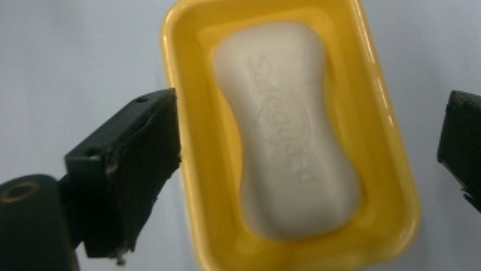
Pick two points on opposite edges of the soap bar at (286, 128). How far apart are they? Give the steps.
Actual span ≈ 8.9 cm
Endpoints: (265, 23), (308, 235)
Apparent span = sqrt((308 - 265)^2 + (235 - 23)^2) = 216 px
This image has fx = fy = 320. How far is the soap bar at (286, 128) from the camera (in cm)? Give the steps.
Distance from the camera = focal length * actual span / apparent span = 320 * 8.9 / 216 = 13.2 cm
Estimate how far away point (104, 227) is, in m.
0.058
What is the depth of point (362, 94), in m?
0.149
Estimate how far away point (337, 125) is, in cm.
16.3
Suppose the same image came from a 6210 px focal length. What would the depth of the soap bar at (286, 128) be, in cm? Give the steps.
Distance from the camera = focal length * actual span / apparent span = 6210 * 8.9 / 216 = 255.9 cm
